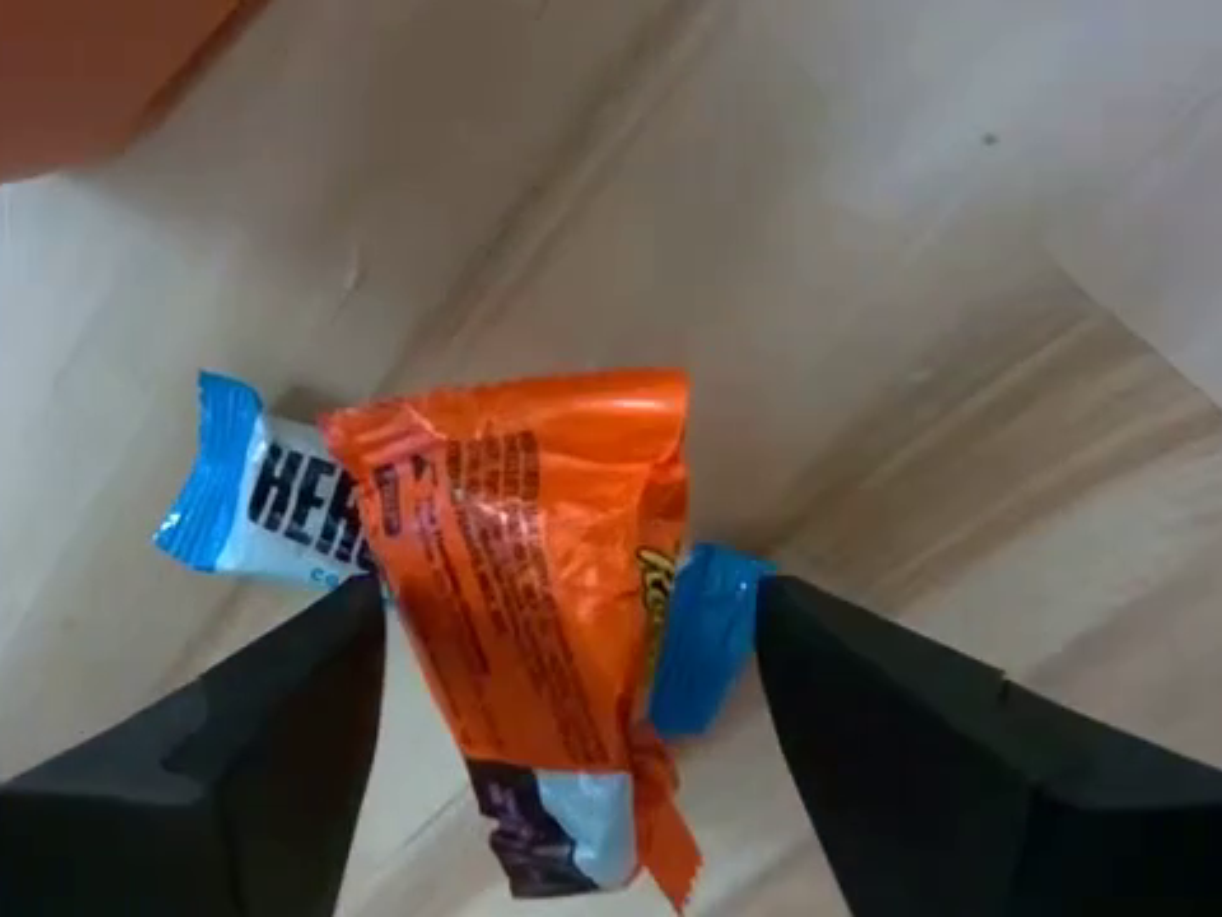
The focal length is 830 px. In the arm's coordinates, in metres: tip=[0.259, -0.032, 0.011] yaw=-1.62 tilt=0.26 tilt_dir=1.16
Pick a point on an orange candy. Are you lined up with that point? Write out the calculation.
Orange candy: at (530, 599)
Spot straight below the gripper: (574, 610)
Error right in the picture ≈ -0.002 m
Error up in the picture ≈ 0.008 m
Picture right, in the arm's axes = (cos(yaw), sin(yaw)) = (cos(-1.62), sin(-1.62)) = (-0.049, -0.999)
Picture up, in the arm's axes = (-sin(yaw), cos(yaw)) = (0.999, -0.049)
Move = error right × picture right + error up × picture up = -0.002 × (-0.049, -0.999) + 0.008 × (0.999, -0.049) = (0.008, 0.002) m
New position = tip + move = (0.259, -0.032) + (0.008, 0.002) = (0.267, -0.030) m
Length of the move = √(0.008² + 0.002²) = 0.008 m
Lined up (within 0.02 m)? 0.008 < 0.02, so yes
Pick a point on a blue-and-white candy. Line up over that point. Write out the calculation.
Blue-and-white candy: at (260, 497)
Spot straight below the gripper: (574, 610)
Error right in the picture ≈ -0.050 m
Error up in the picture ≈ 0.009 m
Picture right, in the arm's axes = (cos(yaw), sin(yaw)) = (cos(-1.62), sin(-1.62)) = (-0.049, -0.999)
Picture up, in the arm's axes = (-sin(yaw), cos(yaw)) = (0.999, -0.049)
Move = error right × picture right + error up × picture up = -0.050 × (-0.049, -0.999) + 0.009 × (0.999, -0.049) = (0.011, 0.050) m
New position = tip + move = (0.259, -0.032) + (0.011, 0.050) = (0.270, 0.018) m
Length of the move = √(0.011² + 0.050²) = 0.051 m
Lined up before moving (within 0.02 m)? 0.051 ≥ 0.02, so no
